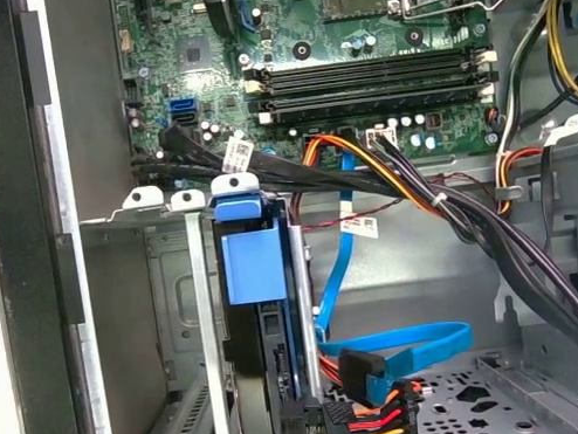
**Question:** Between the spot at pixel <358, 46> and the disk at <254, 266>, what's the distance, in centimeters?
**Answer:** 20.1 cm.

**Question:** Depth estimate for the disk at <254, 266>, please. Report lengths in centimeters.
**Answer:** 17.1 cm.

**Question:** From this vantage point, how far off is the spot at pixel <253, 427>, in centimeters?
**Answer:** 17.5 cm.

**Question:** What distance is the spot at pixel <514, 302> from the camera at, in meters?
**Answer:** 0.272 m.

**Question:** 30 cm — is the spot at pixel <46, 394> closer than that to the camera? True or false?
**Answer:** True.

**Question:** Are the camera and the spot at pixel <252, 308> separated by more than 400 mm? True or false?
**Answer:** False.

